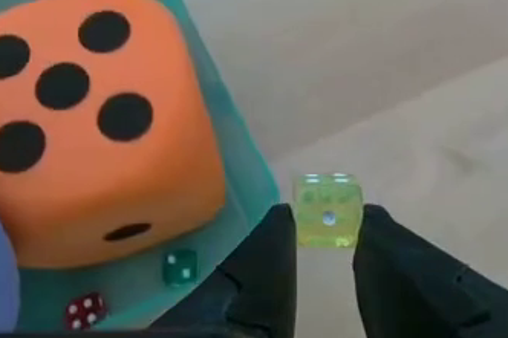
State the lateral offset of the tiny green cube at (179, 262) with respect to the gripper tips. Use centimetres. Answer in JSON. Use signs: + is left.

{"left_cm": 5.3}

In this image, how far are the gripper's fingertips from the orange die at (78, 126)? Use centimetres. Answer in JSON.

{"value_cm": 8.3}

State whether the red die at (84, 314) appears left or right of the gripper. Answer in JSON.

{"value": "left"}

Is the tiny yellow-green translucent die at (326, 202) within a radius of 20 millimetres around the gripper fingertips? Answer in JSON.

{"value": true}

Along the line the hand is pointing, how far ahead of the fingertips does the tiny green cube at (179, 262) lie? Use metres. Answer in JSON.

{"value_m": 0.085}

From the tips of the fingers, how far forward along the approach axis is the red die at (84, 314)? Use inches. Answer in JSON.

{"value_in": 2.7}

